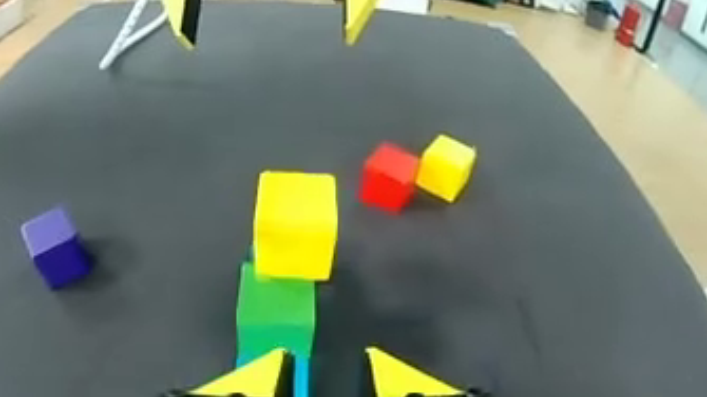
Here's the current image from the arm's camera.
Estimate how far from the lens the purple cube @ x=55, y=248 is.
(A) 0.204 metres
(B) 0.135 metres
A
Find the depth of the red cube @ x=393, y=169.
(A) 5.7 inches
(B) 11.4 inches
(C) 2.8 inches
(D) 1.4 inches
B
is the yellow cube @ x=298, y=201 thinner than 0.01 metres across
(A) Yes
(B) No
B
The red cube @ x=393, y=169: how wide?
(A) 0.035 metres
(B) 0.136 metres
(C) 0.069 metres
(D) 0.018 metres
A
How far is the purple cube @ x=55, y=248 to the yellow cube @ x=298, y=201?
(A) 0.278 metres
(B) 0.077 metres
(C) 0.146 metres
C
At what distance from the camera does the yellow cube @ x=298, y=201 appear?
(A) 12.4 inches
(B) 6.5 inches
B
